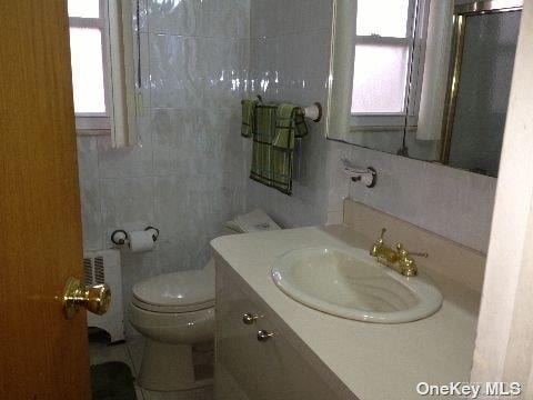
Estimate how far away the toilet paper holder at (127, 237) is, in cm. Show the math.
Edge pixels: (110, 238), (159, 233)
Real size ≈ 25.0 cm
Size in the image = √((159 - 110)² + (238 - 233)²) = 49 px
Focal length ≈ 470 px
Depth = focal length · real size / size in the image = 470 · 25.0 / 49 = 239.8 cm
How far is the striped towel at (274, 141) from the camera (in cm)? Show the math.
Edge pixels: (283, 103), (283, 193)
Real size ≈ 38.6 cm
Size in the image = 193 - 103 = 90 px
Depth = focal length · real size / size in the image = 470 · 38.6 / 90 = 201.6 cm
